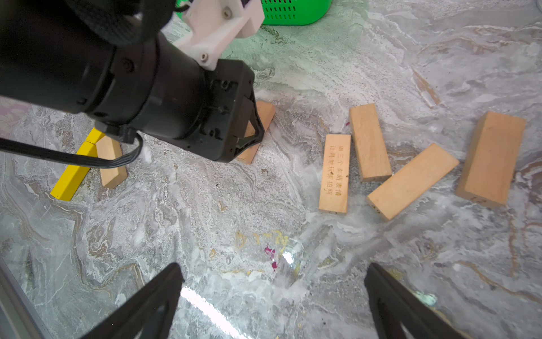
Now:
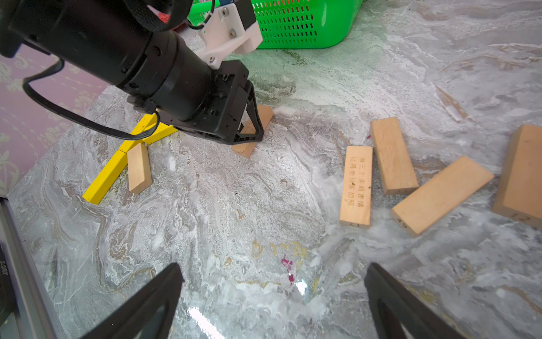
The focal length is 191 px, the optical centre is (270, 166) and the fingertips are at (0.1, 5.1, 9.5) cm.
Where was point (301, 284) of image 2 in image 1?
[283, 270]
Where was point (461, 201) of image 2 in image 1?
[429, 187]
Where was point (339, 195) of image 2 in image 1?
[319, 184]
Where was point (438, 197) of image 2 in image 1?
[409, 184]
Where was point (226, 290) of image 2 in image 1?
[212, 280]
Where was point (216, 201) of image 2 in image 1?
[197, 193]
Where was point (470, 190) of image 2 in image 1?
[438, 176]
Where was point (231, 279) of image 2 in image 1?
[216, 269]
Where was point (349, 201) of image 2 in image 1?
[328, 190]
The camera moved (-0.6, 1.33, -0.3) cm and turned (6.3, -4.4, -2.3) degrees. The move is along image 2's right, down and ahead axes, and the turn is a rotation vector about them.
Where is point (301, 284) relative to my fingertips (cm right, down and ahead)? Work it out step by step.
In image 1: (283, 270)
Lens distortion: small
With the camera's turn undone = (283, 270) rotated by (-6.3, 4.4, 2.3) degrees = (294, 301)
Parallax in y = 301 - 284 = 17 px
Pixels from centre = 301 - 166 = 135 px
Depth = (focal length · move down - pixels from centre · move ahead) / parallax = (191 · 1.33 - 135 · (-0.3)) / 17 = (254.03 - (-40.5)) / 17 = 294.53 / 17 = 17.3 cm
Right of the camera ≈ 2.8 cm
Down from the camera ≈ 10.0 cm
Offset = (right, down, depth) - fingertips = (2.8, 10.0, 17.3) - (0.1, 5.1, 9.5) = (2.7, 4.9, 7.8) cm
If I closed now, would that point be between the fingertips? no
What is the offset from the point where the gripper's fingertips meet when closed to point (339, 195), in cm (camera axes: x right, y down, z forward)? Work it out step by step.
In image 1: (319, 184)
Lens distortion: small
With the camera's turn undone = (319, 184) rotated by (-6.3, 4.4, 2.3) degrees = (335, 209)
Parallax in y = 209 - 195 = 14 px
Pixels from centre = 209 - 166 = 43 px
Depth = (focal length · move down - pixels from centre · move ahead) / parallax = (191 · 1.33 - 43 · (-0.3)) / 14 = (254.03 - (-12.9)) / 14 = 266.93 / 14 = 19.1 cm
Right of the camera = (x - centre x) · depth / focal length = (339 - 270) · 19.1 / 191 = 6.9 cm
Down from the camera = (y - centre y) · depth / focal length = (195 - 166) · 19.1 / 191 = 2.9 cm
Offset = (right, down, depth) - fingertips = (6.9, 2.9, 19.1) - (0.1, 5.1, 9.5) = (6.8, -2.2, 9.6) cm
If I closed now, would that point be between the fingertips? no
